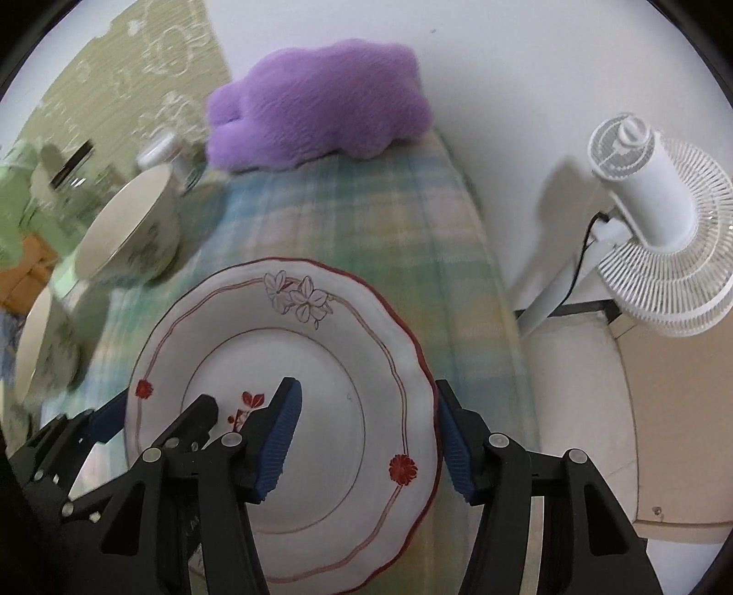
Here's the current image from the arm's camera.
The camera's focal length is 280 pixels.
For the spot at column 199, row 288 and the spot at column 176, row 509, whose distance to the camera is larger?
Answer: spot at column 199, row 288
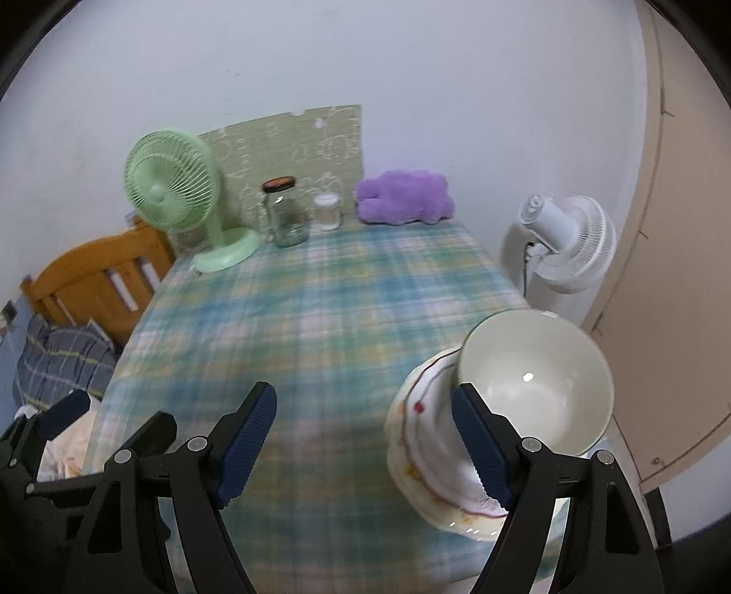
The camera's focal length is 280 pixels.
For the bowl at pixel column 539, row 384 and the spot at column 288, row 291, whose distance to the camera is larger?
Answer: spot at column 288, row 291
